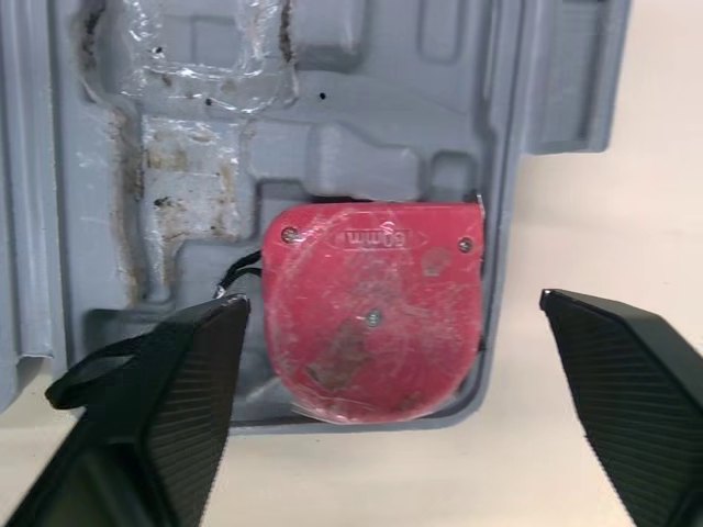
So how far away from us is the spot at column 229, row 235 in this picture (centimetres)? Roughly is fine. 12 cm.
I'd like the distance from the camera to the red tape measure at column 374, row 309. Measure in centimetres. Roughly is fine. 11 cm.
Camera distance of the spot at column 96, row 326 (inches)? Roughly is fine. 5 in.
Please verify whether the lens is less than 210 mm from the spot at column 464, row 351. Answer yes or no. Yes.
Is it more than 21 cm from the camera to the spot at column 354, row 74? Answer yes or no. No.
